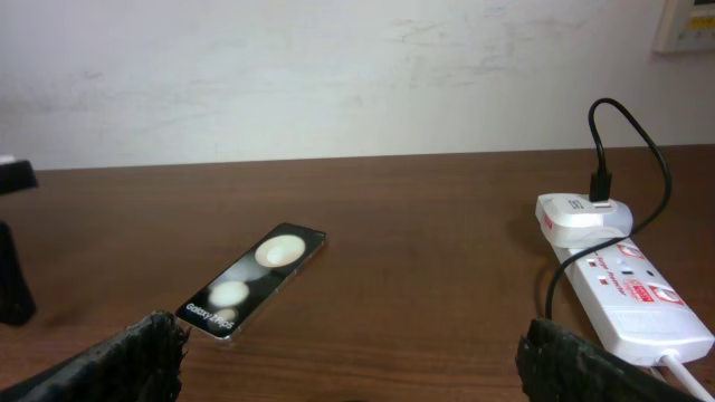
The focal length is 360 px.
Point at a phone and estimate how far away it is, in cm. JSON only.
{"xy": [219, 308], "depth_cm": 33.6}
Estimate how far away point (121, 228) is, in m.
0.492
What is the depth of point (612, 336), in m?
0.253
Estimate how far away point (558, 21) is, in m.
0.492
